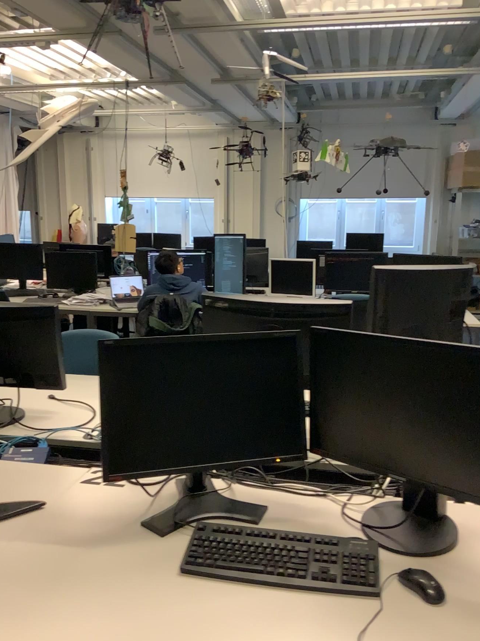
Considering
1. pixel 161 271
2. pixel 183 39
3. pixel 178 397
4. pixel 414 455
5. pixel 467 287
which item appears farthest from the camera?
pixel 161 271

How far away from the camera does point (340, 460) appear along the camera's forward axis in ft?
5.28

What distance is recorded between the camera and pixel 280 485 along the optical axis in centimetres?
177

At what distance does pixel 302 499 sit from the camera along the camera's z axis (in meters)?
1.68

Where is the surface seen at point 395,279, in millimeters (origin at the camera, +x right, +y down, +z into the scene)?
(542, -144, 2031)

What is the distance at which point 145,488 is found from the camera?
1.74 metres

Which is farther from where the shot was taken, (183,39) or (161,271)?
(161,271)

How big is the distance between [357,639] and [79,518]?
79cm

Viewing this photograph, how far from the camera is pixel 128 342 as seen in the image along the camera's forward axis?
5.00ft

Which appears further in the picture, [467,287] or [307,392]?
[467,287]

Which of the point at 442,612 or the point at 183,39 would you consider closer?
the point at 442,612

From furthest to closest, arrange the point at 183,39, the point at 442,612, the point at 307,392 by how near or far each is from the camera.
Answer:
the point at 183,39, the point at 307,392, the point at 442,612

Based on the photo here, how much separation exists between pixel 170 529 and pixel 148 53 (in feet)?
13.6

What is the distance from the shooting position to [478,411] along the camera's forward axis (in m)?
1.31

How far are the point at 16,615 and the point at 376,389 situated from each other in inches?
37.8

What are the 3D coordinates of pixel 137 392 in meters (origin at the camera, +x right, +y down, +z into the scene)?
(-0.26, 0.18, 1.51)

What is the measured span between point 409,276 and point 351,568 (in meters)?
1.06

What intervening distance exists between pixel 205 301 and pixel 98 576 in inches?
43.9

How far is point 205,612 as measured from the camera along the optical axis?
1.22 metres

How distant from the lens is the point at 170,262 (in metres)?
4.75

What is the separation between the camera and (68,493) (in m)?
1.70

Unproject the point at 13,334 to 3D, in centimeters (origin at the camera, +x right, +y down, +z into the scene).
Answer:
(-89, 5, 229)

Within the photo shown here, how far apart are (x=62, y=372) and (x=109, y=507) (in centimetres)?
140
